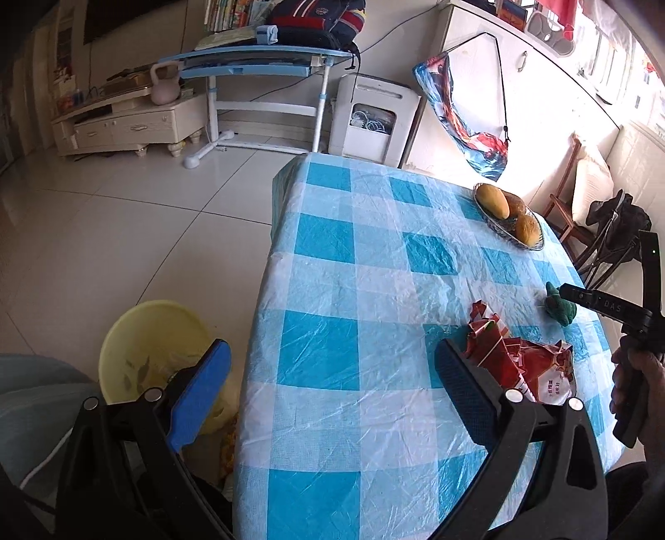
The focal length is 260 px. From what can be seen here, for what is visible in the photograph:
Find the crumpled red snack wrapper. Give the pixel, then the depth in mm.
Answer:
[535,365], 131 mm

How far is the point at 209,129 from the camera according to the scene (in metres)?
1.139

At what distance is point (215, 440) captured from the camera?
409mm

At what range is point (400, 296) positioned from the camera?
21.5cm

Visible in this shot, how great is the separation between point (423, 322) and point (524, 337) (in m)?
0.129

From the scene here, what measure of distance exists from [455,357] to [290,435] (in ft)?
0.347

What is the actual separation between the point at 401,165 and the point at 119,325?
50.29 inches

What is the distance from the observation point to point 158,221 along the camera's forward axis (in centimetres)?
79.5

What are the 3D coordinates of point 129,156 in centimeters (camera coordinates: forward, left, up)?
(109.2, 124.4, 69.7)

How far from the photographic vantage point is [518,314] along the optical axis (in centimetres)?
22.3

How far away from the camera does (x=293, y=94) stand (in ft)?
3.677

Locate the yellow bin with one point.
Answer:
(153, 345)

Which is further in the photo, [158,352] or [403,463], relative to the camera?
[158,352]

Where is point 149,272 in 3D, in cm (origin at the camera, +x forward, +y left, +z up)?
(65.4, 56.6, -0.8)

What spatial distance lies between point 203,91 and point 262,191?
0.809 metres

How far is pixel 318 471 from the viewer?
11.7 cm

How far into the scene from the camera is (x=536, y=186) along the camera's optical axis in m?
1.015

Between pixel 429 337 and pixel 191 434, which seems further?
pixel 429 337

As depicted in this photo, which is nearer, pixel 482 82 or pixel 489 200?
pixel 489 200
